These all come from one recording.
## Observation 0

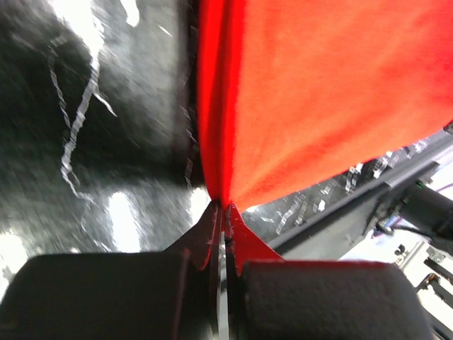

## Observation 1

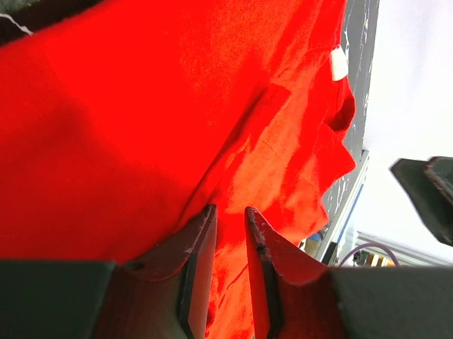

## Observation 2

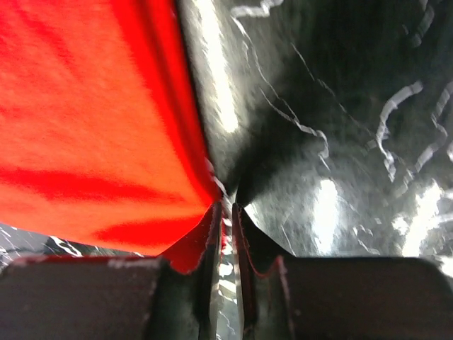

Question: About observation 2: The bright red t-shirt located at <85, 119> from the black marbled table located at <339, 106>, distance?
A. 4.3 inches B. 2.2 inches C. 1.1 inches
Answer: A

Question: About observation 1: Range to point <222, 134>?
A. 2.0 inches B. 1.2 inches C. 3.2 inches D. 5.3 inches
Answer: D

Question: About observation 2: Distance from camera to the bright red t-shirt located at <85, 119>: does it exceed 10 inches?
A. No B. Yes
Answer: A

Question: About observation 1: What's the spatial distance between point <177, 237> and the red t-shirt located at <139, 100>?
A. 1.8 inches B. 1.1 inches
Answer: A

